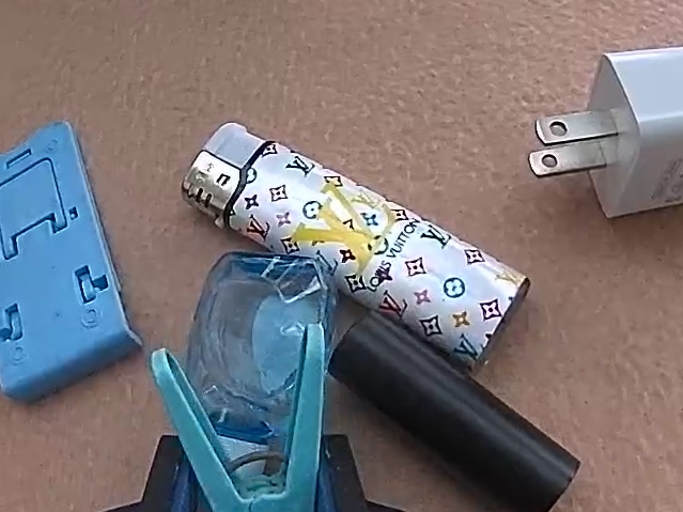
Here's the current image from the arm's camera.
- In a coordinate system for this image where y increases upward, would the patterned lighter at x=387, y=259 get a higher y value than the black cylinder at x=382, y=360?
A. no B. yes
- B.
- If the gripper ignored the item closer to the image's top edge, which of the patterned lighter at x=387, y=259 or the black cylinder at x=382, y=360 would it pick?
A. the black cylinder B. the patterned lighter
- A.
